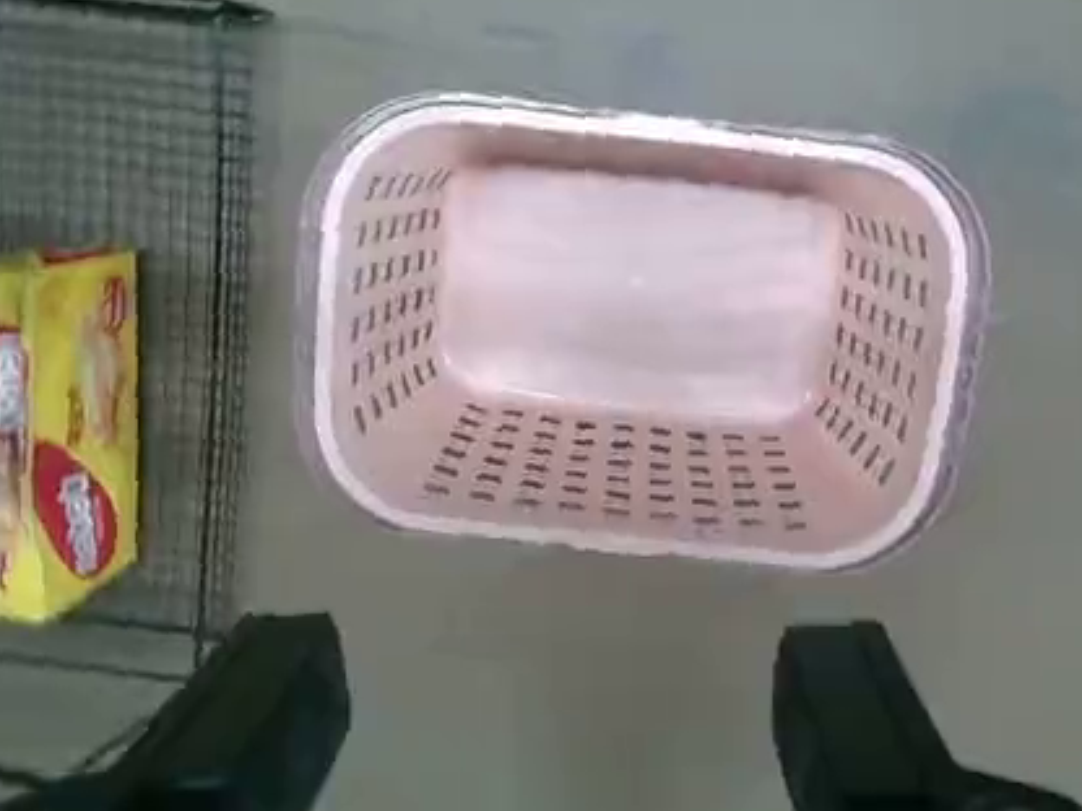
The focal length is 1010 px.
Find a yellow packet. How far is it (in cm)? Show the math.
Pixel: (58, 430)
Endpoints: (59, 254), (66, 615)
Size in pixels = sqrt((66 - 59)^2 + (615 - 254)^2) = 361 px
Real size: about 20.6 cm
Depth = focal length * real size / size in pixels = 1010 * 20.6 / 361 = 57.6 cm
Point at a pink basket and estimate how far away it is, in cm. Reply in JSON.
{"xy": [635, 469], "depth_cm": 54.8}
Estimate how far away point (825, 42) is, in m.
0.59
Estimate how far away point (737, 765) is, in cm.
66.8
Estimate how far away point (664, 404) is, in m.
0.62
